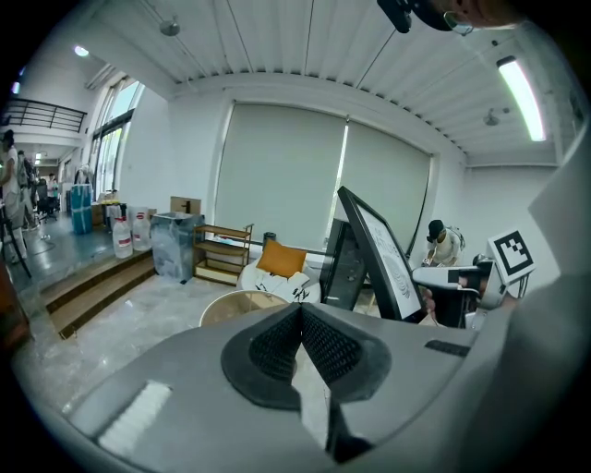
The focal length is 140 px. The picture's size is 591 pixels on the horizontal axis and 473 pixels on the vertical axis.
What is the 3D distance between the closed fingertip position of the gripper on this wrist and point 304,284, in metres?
1.524

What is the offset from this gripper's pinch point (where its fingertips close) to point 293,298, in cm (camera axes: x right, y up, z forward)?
(-5.4, -62.0, 126.8)

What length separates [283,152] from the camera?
1.762 metres

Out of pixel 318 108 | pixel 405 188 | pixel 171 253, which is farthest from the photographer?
pixel 405 188

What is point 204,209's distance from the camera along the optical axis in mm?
1707

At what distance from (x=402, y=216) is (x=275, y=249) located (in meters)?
2.166

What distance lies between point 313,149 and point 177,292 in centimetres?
248.5

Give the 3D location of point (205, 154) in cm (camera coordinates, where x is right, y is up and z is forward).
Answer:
(-124.8, 108.2, 154.0)

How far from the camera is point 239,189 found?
1854 mm

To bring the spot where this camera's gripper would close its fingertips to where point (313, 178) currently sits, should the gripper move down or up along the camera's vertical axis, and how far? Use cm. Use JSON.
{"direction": "up", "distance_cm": 83.0}

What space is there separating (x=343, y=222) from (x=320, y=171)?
39.13 inches

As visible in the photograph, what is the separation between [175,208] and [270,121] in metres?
1.847

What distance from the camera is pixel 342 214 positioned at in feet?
6.521

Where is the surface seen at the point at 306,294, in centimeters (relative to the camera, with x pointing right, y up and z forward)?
(8.9, -62.5, 138.8)

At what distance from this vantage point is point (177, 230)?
123.2 cm

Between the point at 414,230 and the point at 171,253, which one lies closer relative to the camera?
the point at 171,253

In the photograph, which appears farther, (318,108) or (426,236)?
(426,236)

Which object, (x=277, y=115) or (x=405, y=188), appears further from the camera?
(x=405, y=188)

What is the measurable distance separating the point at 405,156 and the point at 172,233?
350.7cm

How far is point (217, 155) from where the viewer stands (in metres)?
1.657

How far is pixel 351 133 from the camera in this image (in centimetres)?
172.8

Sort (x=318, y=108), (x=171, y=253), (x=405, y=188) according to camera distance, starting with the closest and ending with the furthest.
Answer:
1. (x=171, y=253)
2. (x=318, y=108)
3. (x=405, y=188)

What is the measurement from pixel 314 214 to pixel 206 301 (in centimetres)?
173.7

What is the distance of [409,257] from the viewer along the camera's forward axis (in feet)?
7.319

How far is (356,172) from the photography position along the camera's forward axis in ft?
6.112

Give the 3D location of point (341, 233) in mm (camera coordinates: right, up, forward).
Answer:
(398, 11, 1242)

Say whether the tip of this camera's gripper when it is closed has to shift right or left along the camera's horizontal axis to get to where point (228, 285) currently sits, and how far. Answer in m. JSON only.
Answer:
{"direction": "left", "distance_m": 0.881}
